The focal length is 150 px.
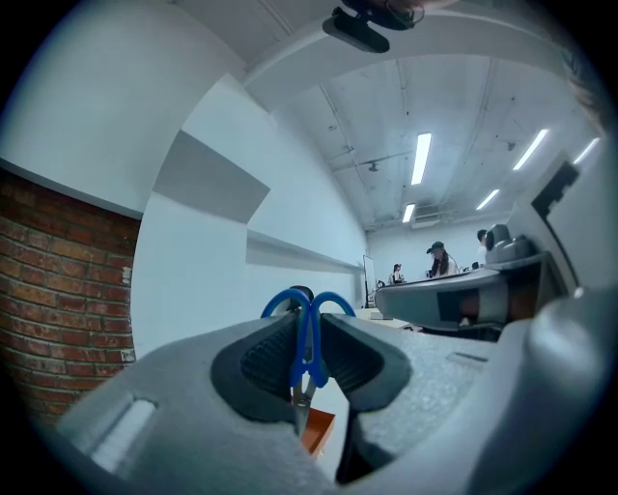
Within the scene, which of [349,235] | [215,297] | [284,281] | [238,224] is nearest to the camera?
[215,297]

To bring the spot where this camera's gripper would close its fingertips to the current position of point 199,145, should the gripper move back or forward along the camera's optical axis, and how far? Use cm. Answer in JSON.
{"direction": "forward", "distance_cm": 22.1}

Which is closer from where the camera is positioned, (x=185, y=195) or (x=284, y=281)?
(x=185, y=195)

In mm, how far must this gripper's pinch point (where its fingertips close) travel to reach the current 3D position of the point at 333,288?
2027

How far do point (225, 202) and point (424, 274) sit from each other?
17.695 feet

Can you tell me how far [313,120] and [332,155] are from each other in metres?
0.663

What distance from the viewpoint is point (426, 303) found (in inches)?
3.24

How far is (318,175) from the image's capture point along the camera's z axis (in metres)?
1.736

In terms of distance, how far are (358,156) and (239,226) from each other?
2.502m

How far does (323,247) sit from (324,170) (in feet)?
4.211

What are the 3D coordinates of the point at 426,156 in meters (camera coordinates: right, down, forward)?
(1.759, -1.328, 1.639)

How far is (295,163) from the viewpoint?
49.54 inches

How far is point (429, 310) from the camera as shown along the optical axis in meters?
0.080

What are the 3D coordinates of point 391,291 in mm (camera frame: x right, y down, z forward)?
(67, 38, 107)

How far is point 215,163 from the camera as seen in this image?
1.321 ft

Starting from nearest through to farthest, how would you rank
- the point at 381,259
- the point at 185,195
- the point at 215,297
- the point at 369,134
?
1. the point at 185,195
2. the point at 215,297
3. the point at 369,134
4. the point at 381,259

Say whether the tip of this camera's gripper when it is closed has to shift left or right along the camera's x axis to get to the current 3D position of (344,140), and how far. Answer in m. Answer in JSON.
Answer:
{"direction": "right", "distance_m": 0.501}

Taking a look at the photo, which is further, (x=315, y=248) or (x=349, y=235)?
(x=349, y=235)

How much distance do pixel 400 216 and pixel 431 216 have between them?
1068mm

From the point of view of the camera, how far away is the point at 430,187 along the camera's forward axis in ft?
9.896

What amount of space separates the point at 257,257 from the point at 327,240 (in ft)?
3.016

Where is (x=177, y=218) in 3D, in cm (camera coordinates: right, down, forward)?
(-44.0, -8.6, 38.7)

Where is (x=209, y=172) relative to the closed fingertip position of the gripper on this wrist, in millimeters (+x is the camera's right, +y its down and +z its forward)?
(-344, -296, 297)

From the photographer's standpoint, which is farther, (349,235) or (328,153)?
(349,235)

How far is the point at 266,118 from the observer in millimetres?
633

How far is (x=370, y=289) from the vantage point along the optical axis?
290.1 centimetres

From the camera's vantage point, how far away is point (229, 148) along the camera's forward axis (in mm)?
425
